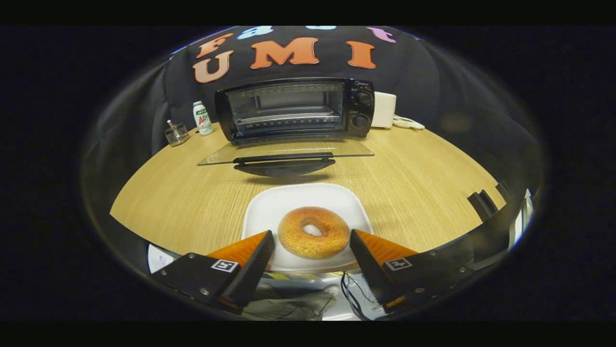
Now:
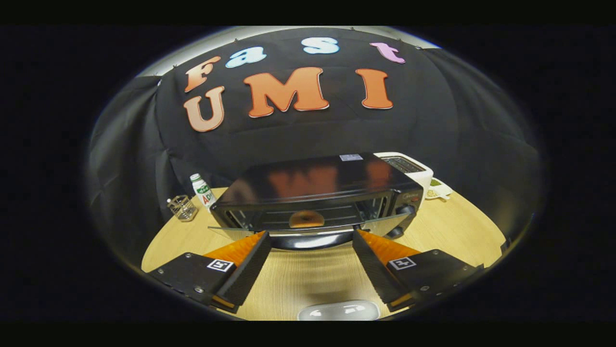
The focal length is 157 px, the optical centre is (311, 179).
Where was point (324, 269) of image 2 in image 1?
[296, 156]
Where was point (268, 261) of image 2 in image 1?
[248, 155]
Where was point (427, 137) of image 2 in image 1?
[409, 99]
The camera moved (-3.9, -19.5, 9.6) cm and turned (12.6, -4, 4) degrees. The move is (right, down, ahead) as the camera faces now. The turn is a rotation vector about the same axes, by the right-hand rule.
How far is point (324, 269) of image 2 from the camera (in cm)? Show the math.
In image 1: (296, 156)
Lens distortion: too large to triangulate
Depth by eye ≈ 27.9 cm
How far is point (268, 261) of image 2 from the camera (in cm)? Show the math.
In image 1: (248, 155)
Lens distortion: too large to triangulate
Depth by eye ≈ 30.9 cm
